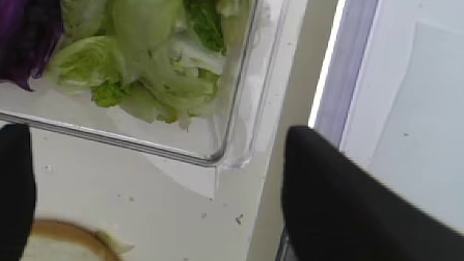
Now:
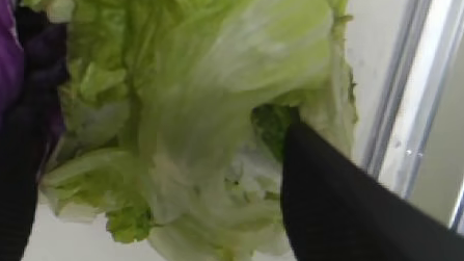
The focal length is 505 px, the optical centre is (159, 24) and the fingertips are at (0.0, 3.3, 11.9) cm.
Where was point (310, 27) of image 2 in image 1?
out of view
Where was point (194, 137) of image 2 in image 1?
[146, 9]
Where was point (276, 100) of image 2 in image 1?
out of view
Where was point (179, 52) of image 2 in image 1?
out of view
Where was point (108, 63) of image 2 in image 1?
out of view
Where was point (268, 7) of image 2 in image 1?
out of view
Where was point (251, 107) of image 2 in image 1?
out of view
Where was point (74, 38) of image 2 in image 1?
out of view
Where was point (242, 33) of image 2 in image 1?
out of view
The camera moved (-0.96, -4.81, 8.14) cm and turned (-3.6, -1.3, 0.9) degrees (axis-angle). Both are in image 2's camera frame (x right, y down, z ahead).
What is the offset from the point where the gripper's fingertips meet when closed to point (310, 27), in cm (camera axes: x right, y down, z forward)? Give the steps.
In image 1: out of view, so can't triangulate
Depth by eye ≈ 12.2 cm
Right of the camera = (x - centre x) · depth / focal length = (310 - 159) · 12.2 / 505 = 3.6 cm
Down from the camera = (y - centre y) · depth / focal length = (27 - 24) · 12.2 / 505 = 0.1 cm
Offset = (right, down, depth) - fingertips = (3.6, 0.1, 12.2) - (0.0, 3.3, 11.9) = (3.6, -3.2, 0.3) cm
Would closing now pinch that exact spot? no
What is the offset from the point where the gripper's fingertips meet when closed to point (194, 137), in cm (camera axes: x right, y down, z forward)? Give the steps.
In image 1: (146, 9)
Lens distortion: small
Without the rotation = (146, 9) rotated by (3.6, 1.3, -0.9) degrees = (157, -23)
Disparity in y = -23 - 137 = -160 px
Pixels from centre = -23 - 24 = -47 px
Depth = (focal length · move down - pixels from centre · move ahead) / disparity = (505 · (-4.81) - (-47) · 8.14) / (-160) = (-2429.05 - (-382.58)) / (-160) = -2046.47 / (-160) = 12.8 cm
Right of the camera = (x - centre x) · depth / focal length = (194 - 159) · 12.8 / 505 = 0.9 cm
Down from the camera = (y - centre y) · depth / focal length = (137 - 24) · 12.8 / 505 = 2.9 cm
Offset = (right, down, depth) - fingertips = (0.9, 2.9, 12.8) - (0.0, 3.3, 11.9) = (0.9, -0.4, 0.9) cm
Would closing now pinch that exact spot? maybe
